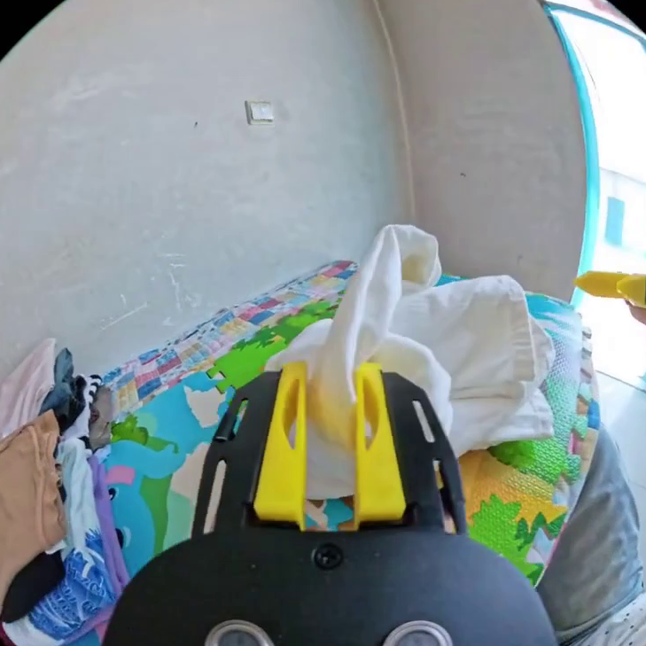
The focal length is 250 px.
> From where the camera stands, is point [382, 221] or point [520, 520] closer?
Point [520, 520].
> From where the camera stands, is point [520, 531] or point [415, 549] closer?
Point [415, 549].
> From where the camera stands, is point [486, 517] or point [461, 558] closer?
Point [461, 558].
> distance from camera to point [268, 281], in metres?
1.060 m.
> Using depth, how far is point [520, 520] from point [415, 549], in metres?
0.242 m.
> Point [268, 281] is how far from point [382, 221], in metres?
0.746 m.
